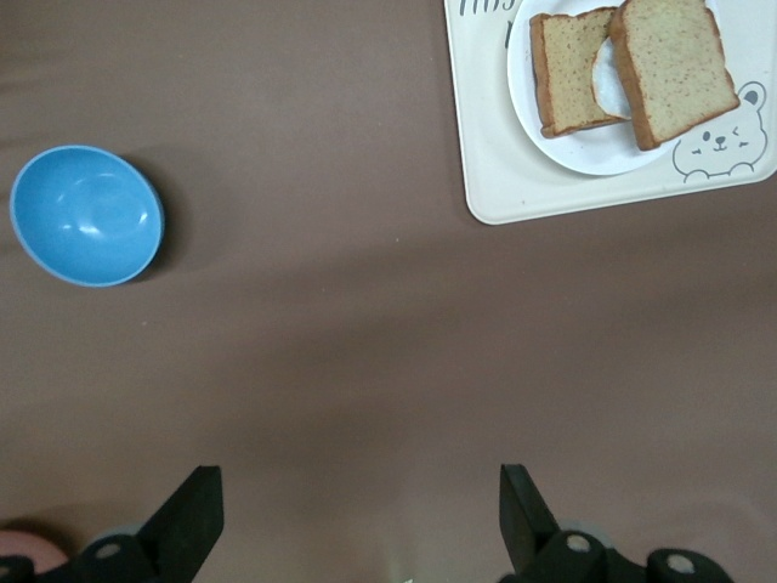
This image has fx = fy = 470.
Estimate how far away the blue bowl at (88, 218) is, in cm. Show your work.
Actual size ≈ 13.4 cm
Opposite edges: (56, 275), (115, 156)
Apparent size = sqrt((115 - 56)^2 + (275 - 156)^2) = 133 px
Depth = focal length * actual size / apparent size = 470 * 13.4 / 133 = 47.4 cm
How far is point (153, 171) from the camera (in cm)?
48.9
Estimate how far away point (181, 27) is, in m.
0.458
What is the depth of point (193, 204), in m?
0.501
